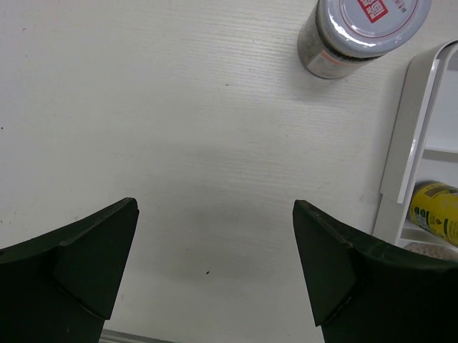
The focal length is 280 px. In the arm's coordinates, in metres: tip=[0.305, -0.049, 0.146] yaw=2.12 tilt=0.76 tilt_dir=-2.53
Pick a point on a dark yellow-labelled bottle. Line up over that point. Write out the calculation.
Dark yellow-labelled bottle: pixel (433, 211)
Going straight down, the gripper lands at: (227, 173)
Offset right in the picture ≈ 0.166 m
Offset up in the picture ≈ -0.022 m
Picture right, in the arm's axes = (cos(yaw), sin(yaw)) = (cos(2.12), sin(2.12)) = (-0.522, 0.853)
Picture up, in the arm's axes = (-sin(yaw), cos(yaw)) = (-0.853, -0.522)
Move = offset right · picture right + offset up · picture up = 0.166 · (-0.522, 0.853) + (-0.022) · (-0.853, -0.522) = (-0.068, 0.153) m
Goal = tip + move = (0.305, -0.049) + (-0.068, 0.153) = (0.237, 0.104) m
Length of the move = √((-0.068)² + 0.153²) = 0.167 m
Already lined up (within 0.02 m)? 0.167 ≥ 0.02, so no
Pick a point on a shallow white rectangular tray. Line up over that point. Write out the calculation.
Shallow white rectangular tray: pixel (412, 146)
Going straight down, the gripper lands at: (227, 173)
Offset right in the picture ≈ 0.152 m
Offset up in the picture ≈ 0.029 m
Picture right, in the arm's axes = (cos(yaw), sin(yaw)) = (cos(2.12), sin(2.12)) = (-0.522, 0.853)
Picture up, in the arm's axes = (-sin(yaw), cos(yaw)) = (-0.853, -0.522)
Move = offset right · picture right + offset up · picture up = 0.152 · (-0.522, 0.853) + 0.029 · (-0.853, -0.522) = (-0.104, 0.115) m
Goal = tip + move = (0.305, -0.049) + (-0.104, 0.115) = (0.201, 0.066) m
Length of the move = √((-0.104)² + 0.115²) = 0.155 m
Already lined up (within 0.02 m)? 0.155 ≥ 0.02, so no
